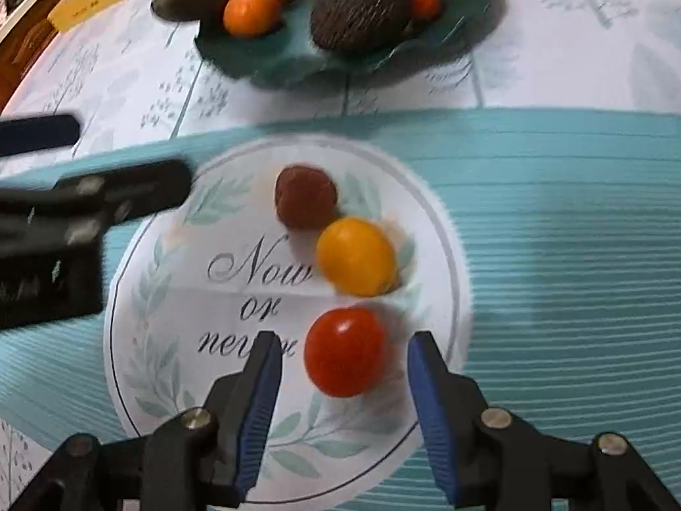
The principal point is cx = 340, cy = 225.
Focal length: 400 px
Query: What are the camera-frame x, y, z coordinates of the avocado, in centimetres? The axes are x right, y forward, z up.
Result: 1.1, 20.7, 13.3
